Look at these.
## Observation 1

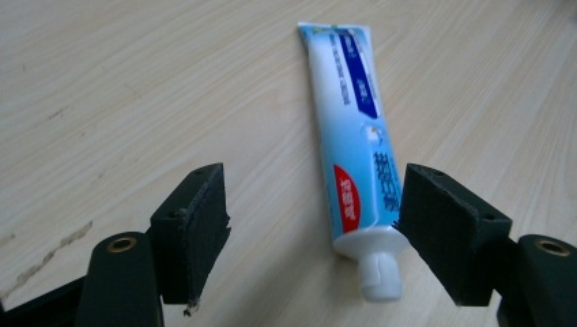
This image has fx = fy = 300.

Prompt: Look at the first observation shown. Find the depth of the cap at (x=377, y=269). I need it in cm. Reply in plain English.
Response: The camera is 12.5 cm from the cap at (x=377, y=269).

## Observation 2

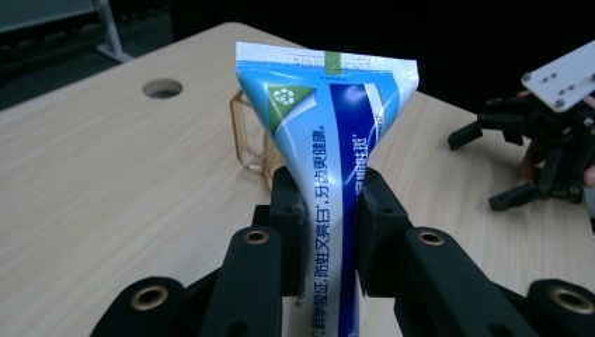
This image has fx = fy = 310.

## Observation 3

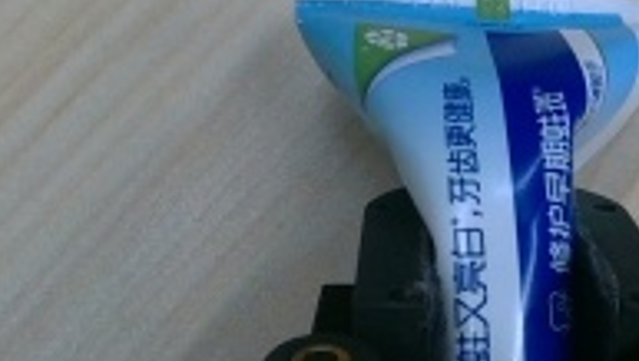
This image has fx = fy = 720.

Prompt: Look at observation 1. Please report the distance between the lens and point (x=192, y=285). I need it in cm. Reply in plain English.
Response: Looks like 7.1 cm.

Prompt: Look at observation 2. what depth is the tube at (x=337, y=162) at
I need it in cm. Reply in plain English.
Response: Approximately 8.6 cm.

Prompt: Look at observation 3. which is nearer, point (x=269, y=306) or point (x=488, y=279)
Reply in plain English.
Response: point (x=488, y=279)

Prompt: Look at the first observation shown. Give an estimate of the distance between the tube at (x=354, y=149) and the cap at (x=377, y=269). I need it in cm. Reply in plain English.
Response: 5.8 cm

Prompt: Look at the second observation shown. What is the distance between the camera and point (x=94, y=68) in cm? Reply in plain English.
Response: 157.0 cm.

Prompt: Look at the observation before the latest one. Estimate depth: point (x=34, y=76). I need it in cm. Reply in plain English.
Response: It's roughly 145.0 cm from the lens.

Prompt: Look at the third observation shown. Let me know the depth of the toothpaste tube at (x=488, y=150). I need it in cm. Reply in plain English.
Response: Its depth is about 8.2 cm.

